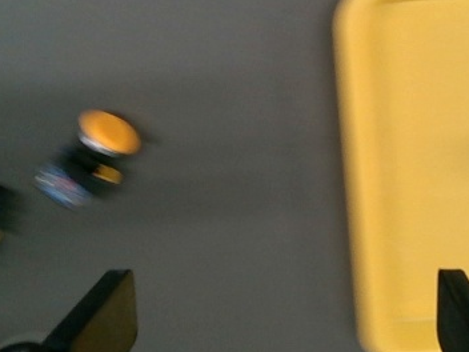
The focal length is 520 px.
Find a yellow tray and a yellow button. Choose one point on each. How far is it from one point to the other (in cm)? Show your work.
Yellow tray: pixel (461, 58), depth ≈ 39.7 cm
Yellow button: pixel (107, 130), depth ≈ 39.6 cm
Offset across the image ≈ 27.8 cm
Depth offset = 39.7 - 39.6 = 0.1 cm
Distance = sqrt(offset across the image^2 + depth offset^2) = sqrt(27.8^2 + 0.1^2) = 27.8 cm
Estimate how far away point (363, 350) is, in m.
0.479
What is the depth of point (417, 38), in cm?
39.2
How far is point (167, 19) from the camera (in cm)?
39.0
